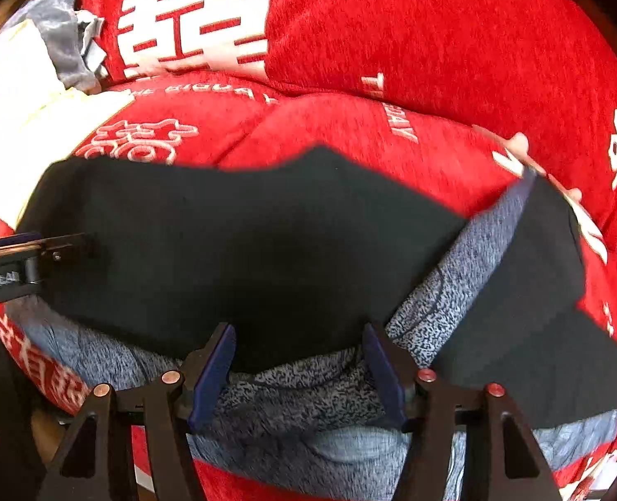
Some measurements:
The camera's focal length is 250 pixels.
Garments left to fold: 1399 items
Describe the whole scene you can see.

A black garment with a speckled blue-grey inner side lies crumpled on red fabric printed with white characters and designs. Dark gripper fingers reach in from the bottom edge, and another dark gripper part is at the left edge. Some pale yellow and grey material sits in the top left corner.

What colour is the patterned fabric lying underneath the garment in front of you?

Red with white patterns

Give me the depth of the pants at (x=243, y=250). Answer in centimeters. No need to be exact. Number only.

14

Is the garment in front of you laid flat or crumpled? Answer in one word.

Crumpled

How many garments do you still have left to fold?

1399 items

